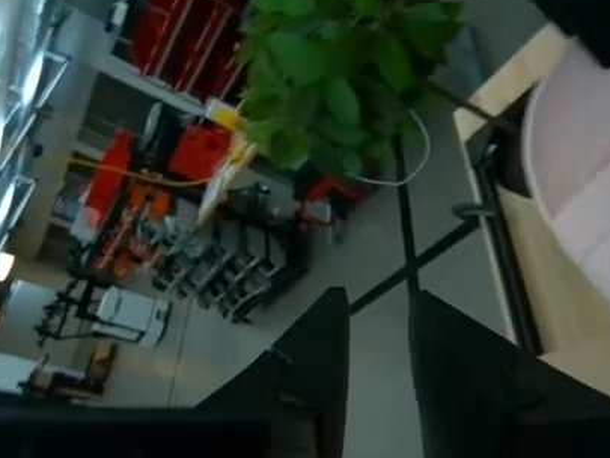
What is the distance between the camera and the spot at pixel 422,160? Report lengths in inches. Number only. 99.4
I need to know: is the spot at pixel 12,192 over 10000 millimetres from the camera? no
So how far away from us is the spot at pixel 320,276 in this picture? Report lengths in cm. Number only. 305.9
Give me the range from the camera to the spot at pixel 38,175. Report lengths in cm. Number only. 514.2
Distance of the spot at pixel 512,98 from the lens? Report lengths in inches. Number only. 28.1
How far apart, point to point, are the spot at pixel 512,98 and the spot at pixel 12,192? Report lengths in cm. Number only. 548.0
